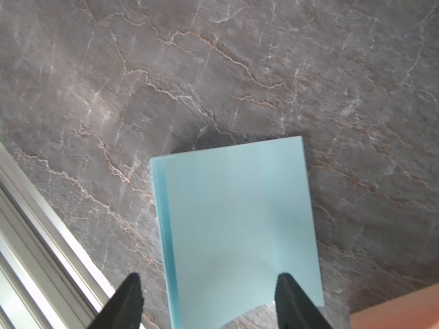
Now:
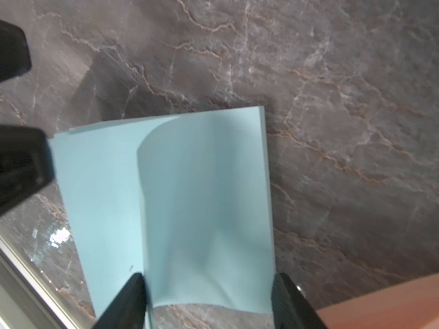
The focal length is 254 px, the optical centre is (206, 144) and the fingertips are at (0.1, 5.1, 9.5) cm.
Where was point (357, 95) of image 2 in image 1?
[382, 138]
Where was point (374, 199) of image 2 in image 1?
[399, 217]
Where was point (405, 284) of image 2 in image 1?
[428, 288]
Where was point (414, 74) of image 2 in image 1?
[423, 124]
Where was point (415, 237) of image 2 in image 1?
[434, 248]
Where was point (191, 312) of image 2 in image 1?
[245, 317]
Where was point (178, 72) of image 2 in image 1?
[241, 117]
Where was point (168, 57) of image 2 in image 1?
[233, 105]
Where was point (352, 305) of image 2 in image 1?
[386, 306]
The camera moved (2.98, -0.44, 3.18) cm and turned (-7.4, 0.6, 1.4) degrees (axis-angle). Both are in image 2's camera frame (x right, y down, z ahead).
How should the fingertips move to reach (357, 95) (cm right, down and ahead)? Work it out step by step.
Same point in image 1: (382, 138)
Lens distortion: small
With the camera's turn undone = (382, 138) rotated by (7.4, -0.6, -1.4) degrees = (380, 101)
Shift in x = 380 − 357 = 23 px
Pixels from centre = 380 − 206 = 174 px
Depth = (focal length × move right − pixels from centre × move ahead) ÷ shift = (254 × 2.98 − 174 × 3.18) ÷ 23 = (756.92 − 553.32) ÷ 23 = 203.6 ÷ 23 = 8.9 cm
Right of the camera = (x − centre x) × depth ÷ focal length = (357 − 206) × 8.9 ÷ 254 = 5.3 cm
Down from the camera = (y − centre y) × depth ÷ focal length = (95 − 144) × 8.9 ÷ 254 = -1.7 cm
From the fingertips = (right, down, depth) − fingertips = (5.3, -1.7, 8.9) − (0.1, 5.1, 9.5) = (5.2, -6.8, -0.6) cm
Between the fingers? no
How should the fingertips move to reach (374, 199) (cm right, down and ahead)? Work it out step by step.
Same point in image 1: (399, 217)
Lens distortion: small, but non-square pixels can throw off triangulation
Depth ≈ 9.5 cm
Right of the camera ≈ 6.3 cm
Down from the camera ≈ 1.9 cm
From the fingertips = (right, down, depth) − fingertips = (6.3, 1.9, 9.5) − (0.1, 5.1, 9.5) = (6.2, -3.2, 0.0) cm
Between the fingers? no
